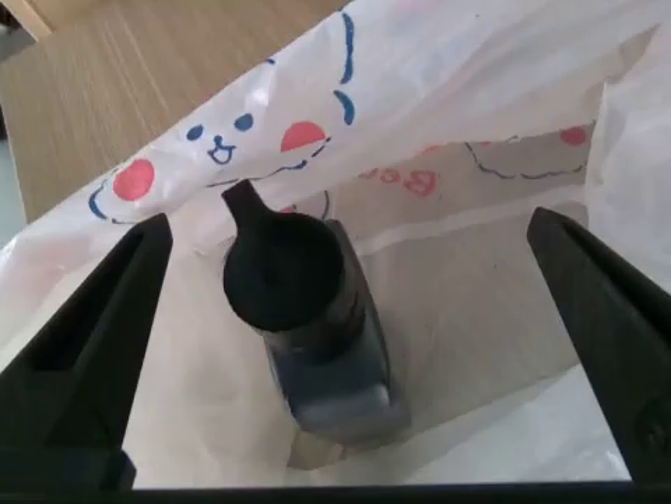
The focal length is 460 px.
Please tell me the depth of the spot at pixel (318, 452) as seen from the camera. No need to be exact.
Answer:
20 cm.
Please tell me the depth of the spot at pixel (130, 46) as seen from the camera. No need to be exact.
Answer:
39 cm.
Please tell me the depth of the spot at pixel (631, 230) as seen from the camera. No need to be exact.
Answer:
19 cm.
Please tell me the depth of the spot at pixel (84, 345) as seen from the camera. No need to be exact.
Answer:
8 cm.
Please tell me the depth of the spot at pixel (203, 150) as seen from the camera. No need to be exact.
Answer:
11 cm.
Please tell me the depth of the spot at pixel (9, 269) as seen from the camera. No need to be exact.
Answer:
12 cm.
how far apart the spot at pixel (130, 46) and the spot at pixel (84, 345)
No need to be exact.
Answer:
39 cm.
